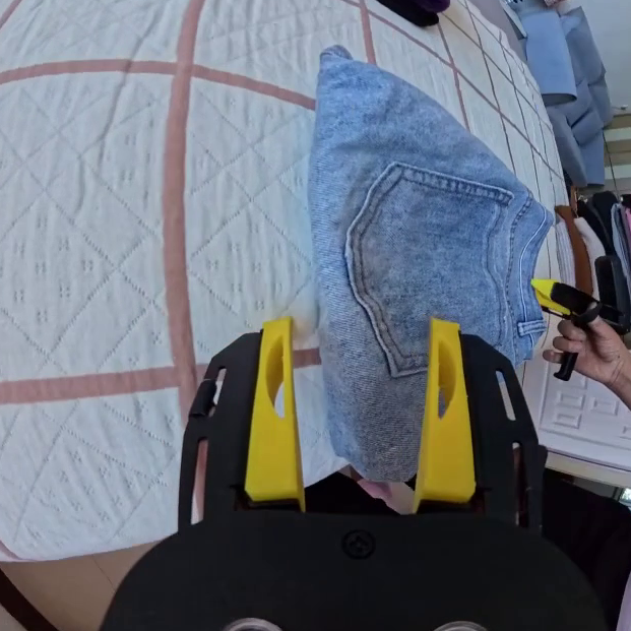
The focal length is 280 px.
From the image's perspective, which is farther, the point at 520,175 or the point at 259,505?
the point at 520,175

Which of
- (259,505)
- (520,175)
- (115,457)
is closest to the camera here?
(259,505)

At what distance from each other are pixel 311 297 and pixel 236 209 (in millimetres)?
75

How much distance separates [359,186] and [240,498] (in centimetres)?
18.3

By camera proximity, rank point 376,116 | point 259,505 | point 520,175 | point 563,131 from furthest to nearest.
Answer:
1. point 563,131
2. point 520,175
3. point 376,116
4. point 259,505

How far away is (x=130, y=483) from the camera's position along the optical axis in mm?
129

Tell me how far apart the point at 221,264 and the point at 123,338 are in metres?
0.07

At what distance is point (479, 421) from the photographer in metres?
0.07

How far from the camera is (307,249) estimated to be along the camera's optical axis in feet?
0.63

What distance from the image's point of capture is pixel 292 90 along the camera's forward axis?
18.2 centimetres

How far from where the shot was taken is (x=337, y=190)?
0.17m

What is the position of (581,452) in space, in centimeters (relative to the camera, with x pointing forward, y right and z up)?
(143.5, 205.3, -107.0)

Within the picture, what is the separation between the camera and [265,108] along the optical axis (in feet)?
0.56

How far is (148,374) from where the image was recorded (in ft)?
0.45

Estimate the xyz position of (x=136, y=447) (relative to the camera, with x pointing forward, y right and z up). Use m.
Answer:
(0.132, -0.101, -0.071)

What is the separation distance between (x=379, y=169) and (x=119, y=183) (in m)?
0.17

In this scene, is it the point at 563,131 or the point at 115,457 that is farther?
the point at 563,131

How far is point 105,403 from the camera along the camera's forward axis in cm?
12.3

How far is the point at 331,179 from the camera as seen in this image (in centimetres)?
17.3

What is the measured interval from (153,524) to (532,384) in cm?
262.1

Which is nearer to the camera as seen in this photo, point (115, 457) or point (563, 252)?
point (115, 457)

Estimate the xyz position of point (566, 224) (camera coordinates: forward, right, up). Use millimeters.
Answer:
(565, 675, 261)
